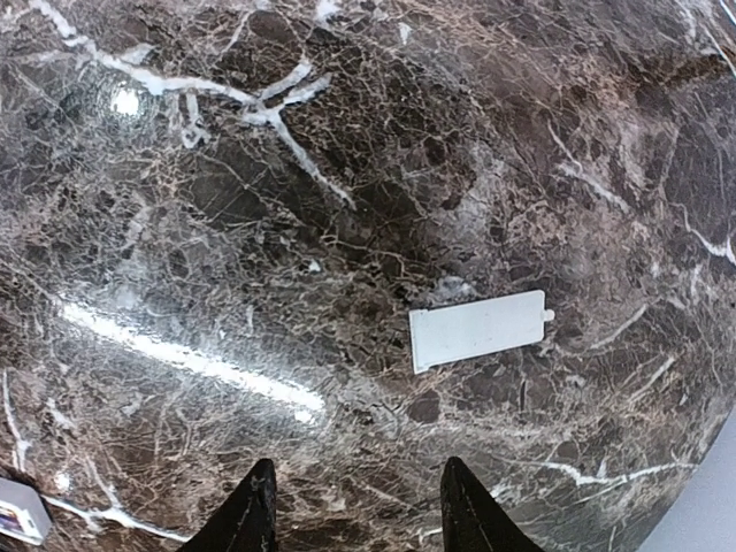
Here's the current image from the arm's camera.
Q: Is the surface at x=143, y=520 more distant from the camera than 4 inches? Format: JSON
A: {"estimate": true}
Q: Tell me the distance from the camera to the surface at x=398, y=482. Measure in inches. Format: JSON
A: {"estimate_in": 6.8}
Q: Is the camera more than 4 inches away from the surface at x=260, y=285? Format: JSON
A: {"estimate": true}
